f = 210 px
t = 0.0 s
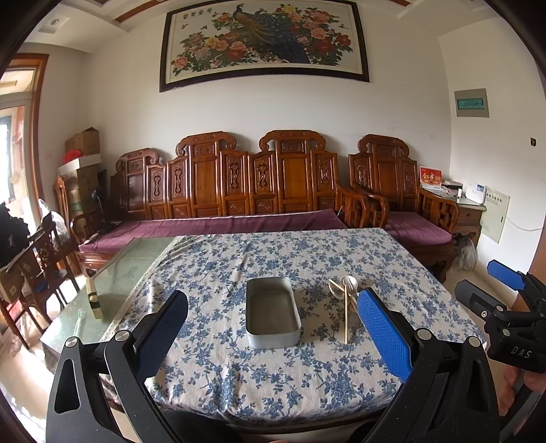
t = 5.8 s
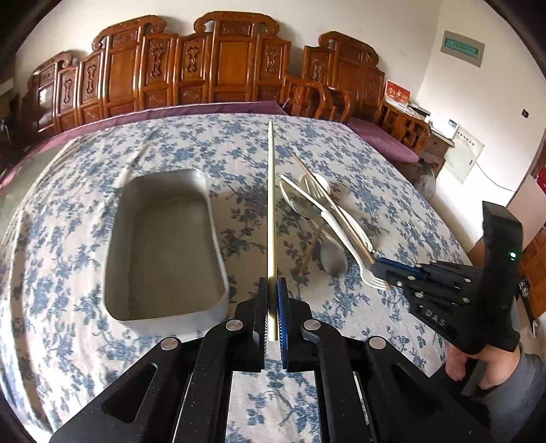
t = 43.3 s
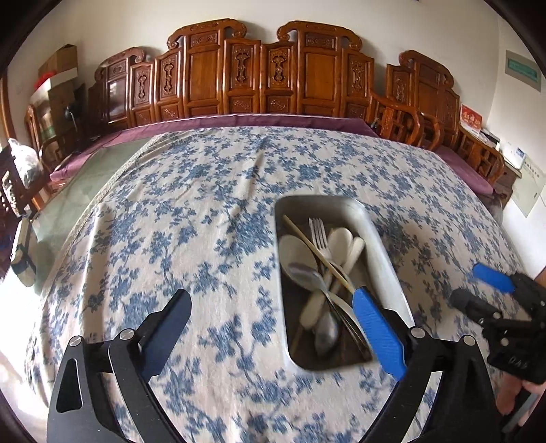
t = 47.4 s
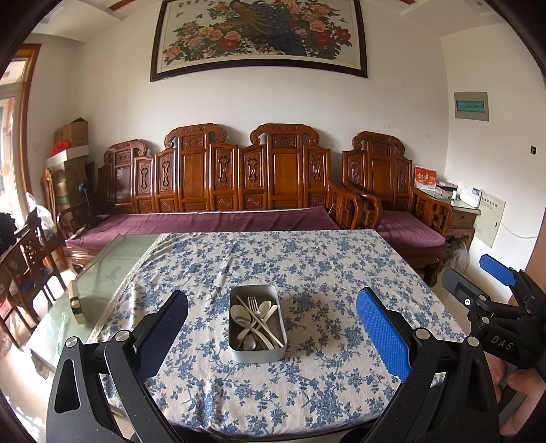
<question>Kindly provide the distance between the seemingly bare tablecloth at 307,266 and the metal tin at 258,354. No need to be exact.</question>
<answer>around 40 cm</answer>
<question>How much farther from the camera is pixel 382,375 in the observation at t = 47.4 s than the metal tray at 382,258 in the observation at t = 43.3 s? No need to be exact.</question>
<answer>12 cm</answer>
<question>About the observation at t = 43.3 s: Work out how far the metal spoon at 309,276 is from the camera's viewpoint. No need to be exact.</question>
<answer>around 22 cm</answer>
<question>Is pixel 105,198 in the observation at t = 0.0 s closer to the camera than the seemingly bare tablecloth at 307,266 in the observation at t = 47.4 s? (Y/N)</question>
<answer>N</answer>
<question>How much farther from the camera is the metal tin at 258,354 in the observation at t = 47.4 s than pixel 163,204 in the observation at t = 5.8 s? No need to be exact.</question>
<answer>8 cm</answer>
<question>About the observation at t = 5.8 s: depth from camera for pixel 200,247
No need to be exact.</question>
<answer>around 25 cm</answer>
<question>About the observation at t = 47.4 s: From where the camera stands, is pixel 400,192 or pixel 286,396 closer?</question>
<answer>pixel 286,396</answer>
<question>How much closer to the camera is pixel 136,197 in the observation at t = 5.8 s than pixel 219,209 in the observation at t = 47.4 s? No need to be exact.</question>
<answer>130 cm</answer>
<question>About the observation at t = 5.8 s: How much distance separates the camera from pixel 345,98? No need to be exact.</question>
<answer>around 75 cm</answer>
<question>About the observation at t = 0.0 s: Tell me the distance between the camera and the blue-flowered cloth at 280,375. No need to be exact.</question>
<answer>around 35 cm</answer>
